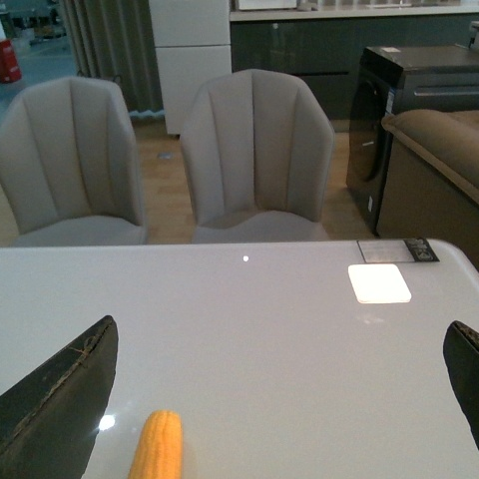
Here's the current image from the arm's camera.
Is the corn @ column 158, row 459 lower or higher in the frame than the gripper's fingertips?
lower
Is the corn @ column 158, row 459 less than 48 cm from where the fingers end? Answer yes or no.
yes
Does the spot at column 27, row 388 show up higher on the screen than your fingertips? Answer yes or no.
no
